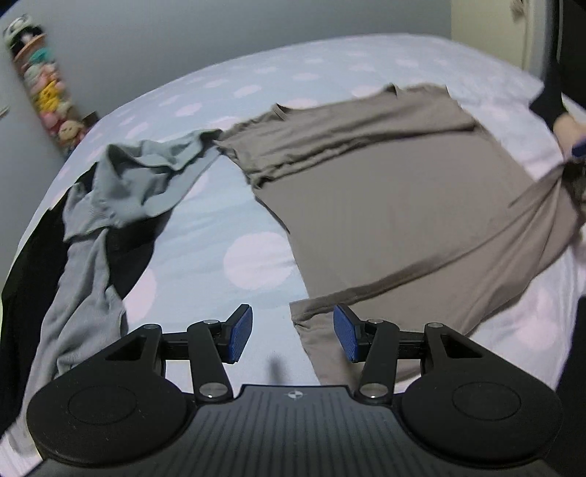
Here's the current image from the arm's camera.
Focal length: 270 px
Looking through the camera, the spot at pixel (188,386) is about 0.202 metres away.
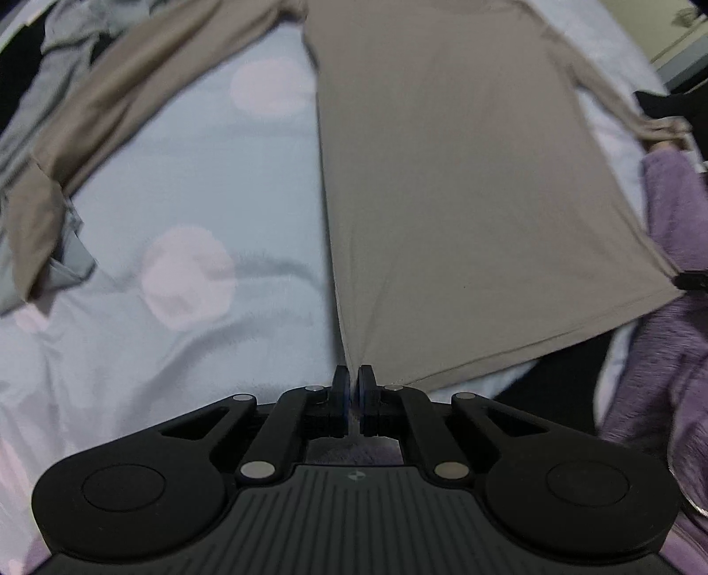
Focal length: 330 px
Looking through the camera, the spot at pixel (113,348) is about 0.179 metres away.
